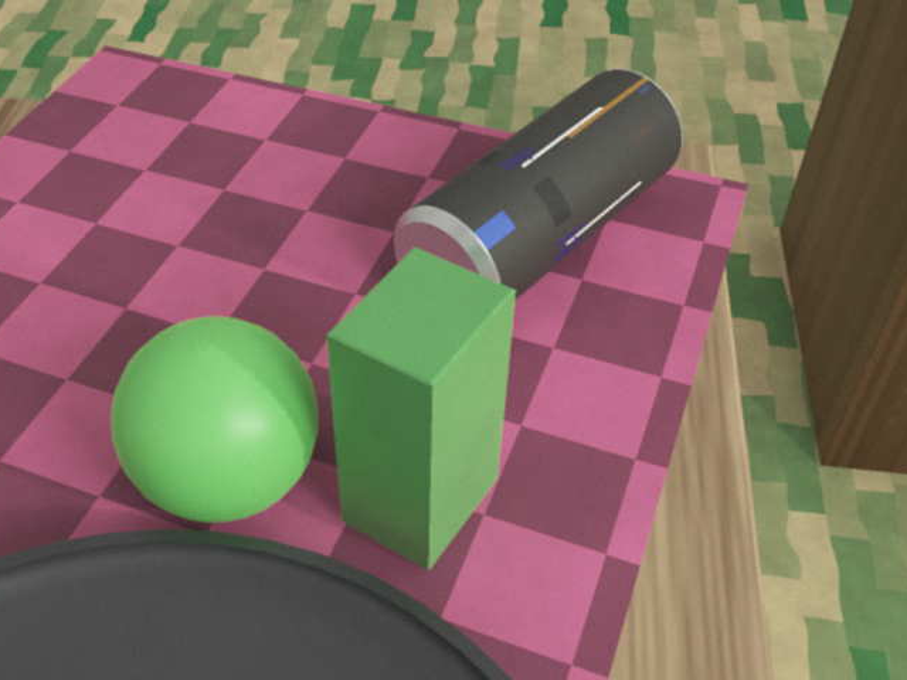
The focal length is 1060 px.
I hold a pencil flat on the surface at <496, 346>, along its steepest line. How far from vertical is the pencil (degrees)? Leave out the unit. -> 0
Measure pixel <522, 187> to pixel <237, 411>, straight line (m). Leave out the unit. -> 0.15
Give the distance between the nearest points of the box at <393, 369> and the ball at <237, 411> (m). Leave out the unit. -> 0.01
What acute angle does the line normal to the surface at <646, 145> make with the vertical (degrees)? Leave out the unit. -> 59
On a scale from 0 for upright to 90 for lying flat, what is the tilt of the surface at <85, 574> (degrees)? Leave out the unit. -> 56
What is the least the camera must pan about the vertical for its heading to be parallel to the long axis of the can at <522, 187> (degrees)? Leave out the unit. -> 38
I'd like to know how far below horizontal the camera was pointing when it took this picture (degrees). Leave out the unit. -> 46
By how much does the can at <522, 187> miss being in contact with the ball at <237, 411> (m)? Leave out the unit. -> 0.07
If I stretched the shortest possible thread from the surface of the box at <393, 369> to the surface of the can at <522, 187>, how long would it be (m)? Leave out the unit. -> 0.05
